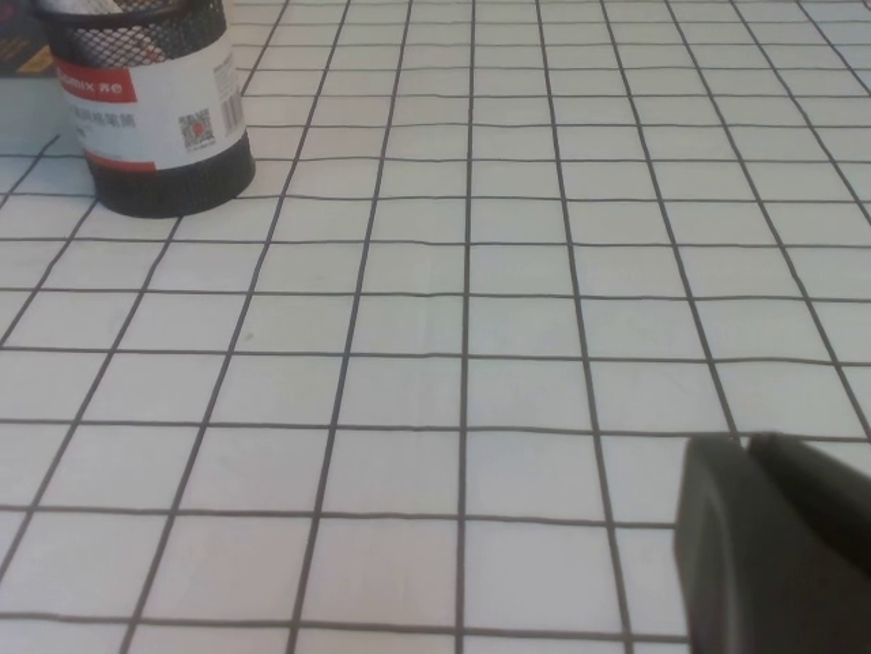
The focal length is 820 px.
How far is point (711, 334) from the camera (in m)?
0.336
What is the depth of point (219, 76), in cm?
39.0
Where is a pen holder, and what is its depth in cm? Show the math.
Pixel: (157, 116)
Edges: (71, 115), (239, 81)
Apparent size = √((239 - 71)² + (115 - 81)²) = 171 px
True size ≈ 7.9 cm
Distance from the camera = focal length × true size / apparent size = 820 × 7.9 / 171 = 37.9 cm
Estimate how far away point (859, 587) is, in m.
0.073
